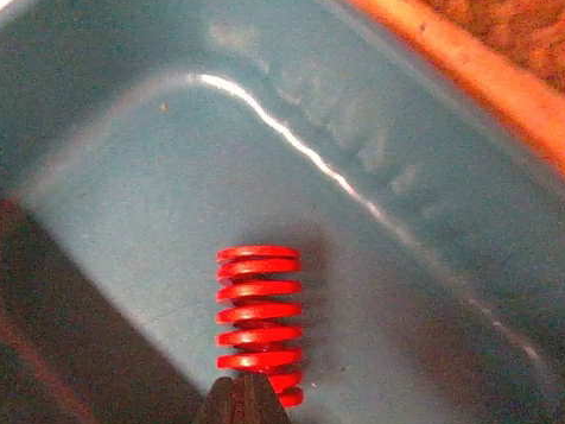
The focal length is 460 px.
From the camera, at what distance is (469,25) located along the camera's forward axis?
0.201 metres

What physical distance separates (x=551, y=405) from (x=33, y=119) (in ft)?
0.704

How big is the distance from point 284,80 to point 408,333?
4.18 inches

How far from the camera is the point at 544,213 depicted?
0.455ft

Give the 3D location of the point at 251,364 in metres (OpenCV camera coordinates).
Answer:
(-0.010, 0.048, 0.144)

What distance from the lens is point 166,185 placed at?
0.182 m

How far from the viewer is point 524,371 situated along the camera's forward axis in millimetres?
179

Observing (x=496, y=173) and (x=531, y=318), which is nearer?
(x=496, y=173)

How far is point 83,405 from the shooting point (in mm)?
156

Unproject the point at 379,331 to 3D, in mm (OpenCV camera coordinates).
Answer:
(36, 46, 177)

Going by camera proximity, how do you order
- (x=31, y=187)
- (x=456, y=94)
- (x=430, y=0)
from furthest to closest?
(x=430, y=0), (x=31, y=187), (x=456, y=94)

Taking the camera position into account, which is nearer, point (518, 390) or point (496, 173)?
point (496, 173)

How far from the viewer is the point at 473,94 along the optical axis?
213 millimetres

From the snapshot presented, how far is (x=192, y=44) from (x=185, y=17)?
1.4 centimetres

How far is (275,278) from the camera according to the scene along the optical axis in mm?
174

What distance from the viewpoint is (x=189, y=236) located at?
0.178 metres

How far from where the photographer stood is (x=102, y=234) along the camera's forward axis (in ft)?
0.569

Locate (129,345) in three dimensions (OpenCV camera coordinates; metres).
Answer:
(-0.057, 0.049, 0.164)

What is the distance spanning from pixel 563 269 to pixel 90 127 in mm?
172

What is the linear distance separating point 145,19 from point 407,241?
5.00 inches

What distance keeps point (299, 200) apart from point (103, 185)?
0.078 metres

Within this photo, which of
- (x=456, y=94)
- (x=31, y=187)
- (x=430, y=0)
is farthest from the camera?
(x=430, y=0)

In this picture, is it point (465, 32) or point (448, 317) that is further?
point (465, 32)
